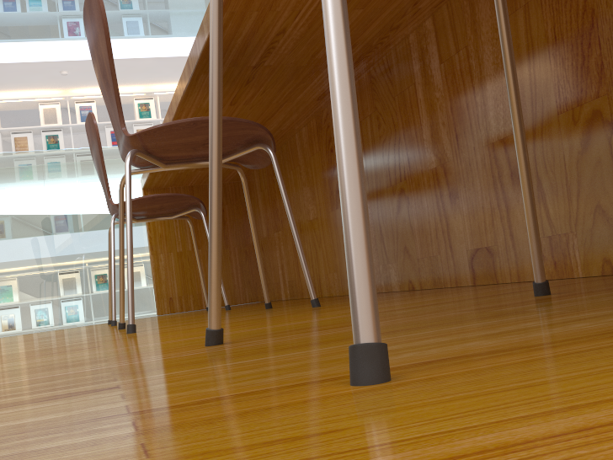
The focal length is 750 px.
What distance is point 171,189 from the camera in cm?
331

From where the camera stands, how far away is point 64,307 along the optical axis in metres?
3.16

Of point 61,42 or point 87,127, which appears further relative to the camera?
point 61,42

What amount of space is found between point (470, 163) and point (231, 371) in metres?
1.10

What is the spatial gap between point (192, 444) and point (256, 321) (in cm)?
92

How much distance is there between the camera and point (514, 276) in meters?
1.34

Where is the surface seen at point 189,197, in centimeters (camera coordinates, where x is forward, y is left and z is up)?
(244, 38, 11)

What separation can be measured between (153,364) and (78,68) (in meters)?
8.30

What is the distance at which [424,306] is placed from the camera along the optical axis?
36.1 inches

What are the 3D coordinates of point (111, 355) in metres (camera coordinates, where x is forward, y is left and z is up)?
(0.75, 0.20, -0.13)

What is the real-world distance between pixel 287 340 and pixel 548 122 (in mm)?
749

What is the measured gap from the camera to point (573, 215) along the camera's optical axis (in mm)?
1164

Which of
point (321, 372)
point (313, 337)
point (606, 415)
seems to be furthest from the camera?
point (313, 337)

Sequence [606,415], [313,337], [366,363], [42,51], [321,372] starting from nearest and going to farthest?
1. [606,415]
2. [366,363]
3. [321,372]
4. [313,337]
5. [42,51]

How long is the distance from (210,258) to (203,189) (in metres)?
2.69

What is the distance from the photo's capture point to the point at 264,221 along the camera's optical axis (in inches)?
122

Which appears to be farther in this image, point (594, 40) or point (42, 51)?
point (42, 51)

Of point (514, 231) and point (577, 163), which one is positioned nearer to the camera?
point (577, 163)

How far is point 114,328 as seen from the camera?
1.98 meters

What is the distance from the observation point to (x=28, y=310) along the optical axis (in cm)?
311

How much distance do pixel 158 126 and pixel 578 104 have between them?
767 millimetres

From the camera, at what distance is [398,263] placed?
1.83 metres

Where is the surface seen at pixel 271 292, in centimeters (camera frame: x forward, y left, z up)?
(311, 15, -26)
